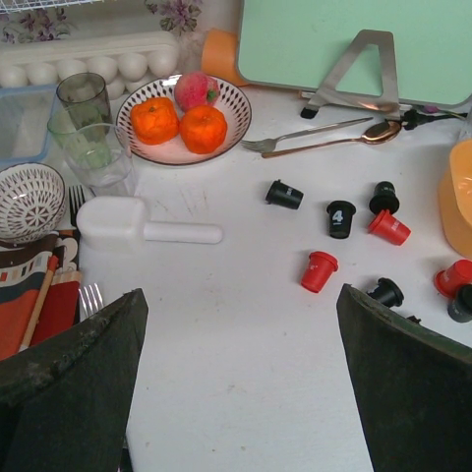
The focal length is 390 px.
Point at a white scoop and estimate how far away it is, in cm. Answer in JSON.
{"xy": [112, 223], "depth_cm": 47.4}
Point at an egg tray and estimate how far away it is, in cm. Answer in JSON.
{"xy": [130, 61], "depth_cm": 59.6}
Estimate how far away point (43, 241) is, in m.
0.479
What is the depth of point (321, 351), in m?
0.417
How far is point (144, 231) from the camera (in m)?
0.493
